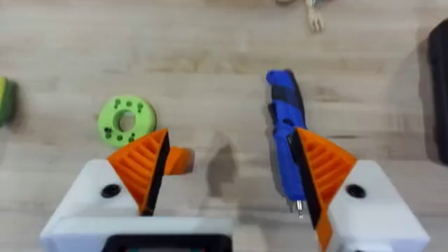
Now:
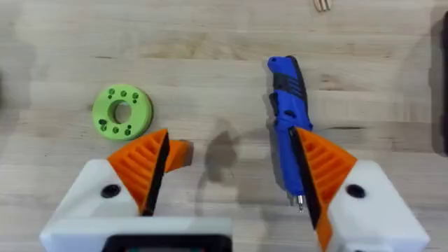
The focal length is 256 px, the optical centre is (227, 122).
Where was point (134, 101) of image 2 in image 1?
[139, 111]
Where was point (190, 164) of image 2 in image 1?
[191, 170]
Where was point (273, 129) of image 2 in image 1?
[272, 137]
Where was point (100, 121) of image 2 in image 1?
[105, 129]
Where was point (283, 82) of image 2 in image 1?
[281, 93]
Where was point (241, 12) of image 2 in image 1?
[241, 31]
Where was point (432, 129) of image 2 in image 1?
[425, 138]
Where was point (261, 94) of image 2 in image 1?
[260, 105]
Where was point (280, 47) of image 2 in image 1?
[277, 63]
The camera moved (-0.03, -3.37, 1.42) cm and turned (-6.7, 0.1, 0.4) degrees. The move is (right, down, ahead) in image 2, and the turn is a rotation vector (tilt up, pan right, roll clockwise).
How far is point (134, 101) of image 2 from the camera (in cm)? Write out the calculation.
In image 1: (139, 111)
Lens distortion: small
With the camera's turn undone = (139, 111) rotated by (6.7, -0.1, -0.4) degrees = (137, 81)
Disparity in y = 81 - 101 = -20 px
Pixels from centre = 81 - 122 = -41 px
Depth = (focal length * move down - pixels from centre * move ahead) / disparity = (256 * (-3.37) - (-41) * 1.42) / (-20) = (-862.72 - (-58.22)) / (-20) = -804.5 / (-20) = 40.2 cm
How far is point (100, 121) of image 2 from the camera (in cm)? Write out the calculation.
In image 1: (105, 129)
Lens distortion: small
With the camera's turn undone = (105, 129) rotated by (6.7, -0.1, -0.4) degrees = (104, 100)
Disparity in y = 100 - 121 = -21 px
Pixels from centre = 100 - 122 = -22 px
Depth = (focal length * move down - pixels from centre * move ahead) / disparity = (256 * (-3.37) - (-22) * 1.42) / (-21) = (-862.72 - (-31.24)) / (-21) = -831.48 / (-21) = 39.6 cm
